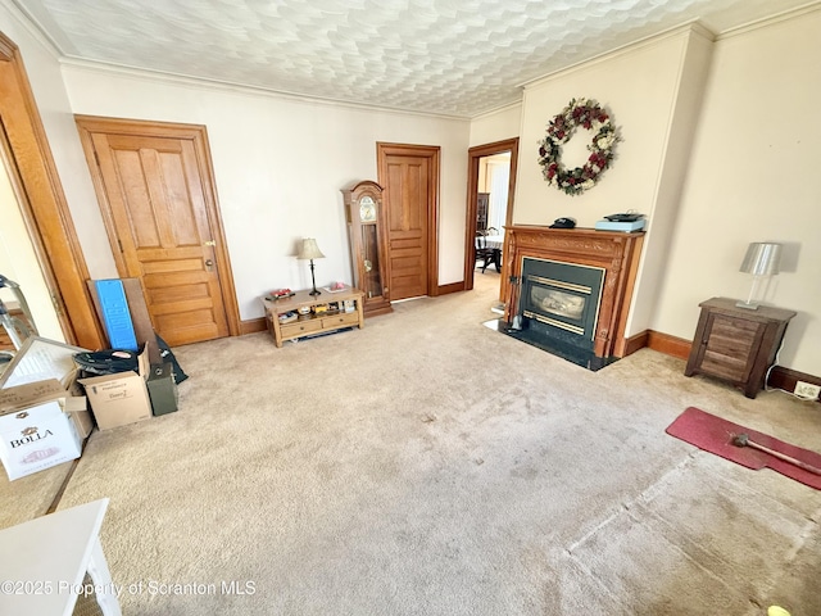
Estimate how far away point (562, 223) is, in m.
3.186
